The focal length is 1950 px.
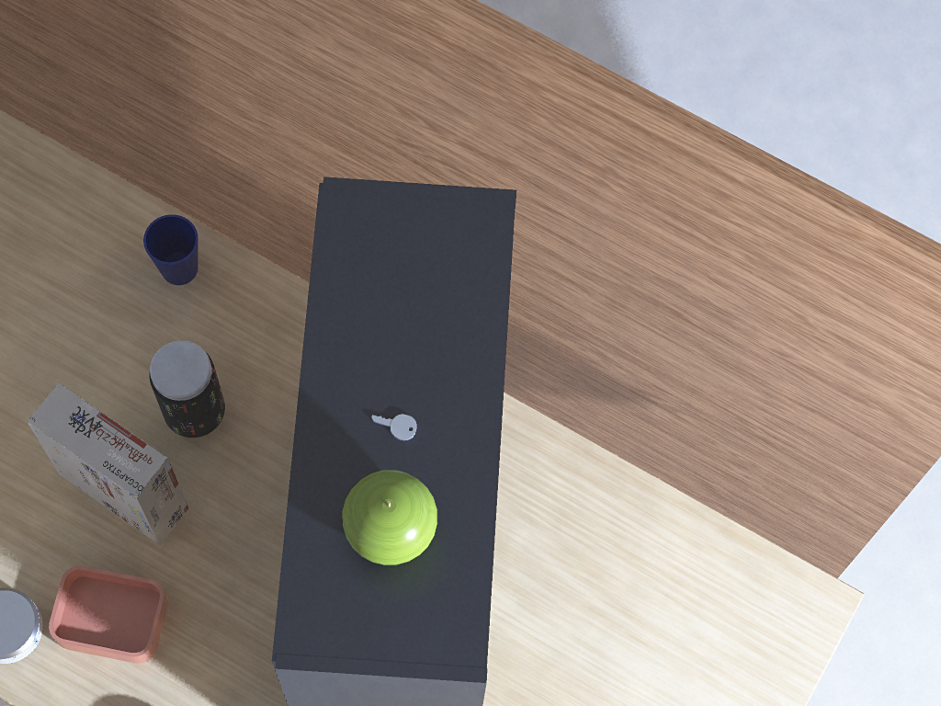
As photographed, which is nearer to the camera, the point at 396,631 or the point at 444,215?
the point at 396,631

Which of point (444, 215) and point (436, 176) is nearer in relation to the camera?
point (444, 215)

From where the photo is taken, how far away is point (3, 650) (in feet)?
7.462

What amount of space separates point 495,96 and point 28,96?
120.6 centimetres

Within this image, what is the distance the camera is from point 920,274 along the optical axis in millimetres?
2122

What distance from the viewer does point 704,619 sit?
234.3 cm

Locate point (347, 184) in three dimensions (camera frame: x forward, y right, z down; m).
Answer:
(1.828, -0.115, -0.158)

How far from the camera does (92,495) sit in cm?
236.1

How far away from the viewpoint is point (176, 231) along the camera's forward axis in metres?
2.439

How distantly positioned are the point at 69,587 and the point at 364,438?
73.2 cm

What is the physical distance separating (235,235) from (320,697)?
1599 mm

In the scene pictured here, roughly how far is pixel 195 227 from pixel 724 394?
790 millimetres

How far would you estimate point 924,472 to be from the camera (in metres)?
2.576

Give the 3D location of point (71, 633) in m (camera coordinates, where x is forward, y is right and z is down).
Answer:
(2.315, -0.473, 0.333)

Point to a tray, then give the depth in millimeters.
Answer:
(108, 614), 2324 millimeters

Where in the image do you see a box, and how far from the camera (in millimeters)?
(109, 463), 2174 millimeters

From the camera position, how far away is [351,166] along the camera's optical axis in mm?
2738

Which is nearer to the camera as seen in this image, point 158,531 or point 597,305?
point 158,531

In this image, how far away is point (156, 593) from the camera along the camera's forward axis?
91.91 inches
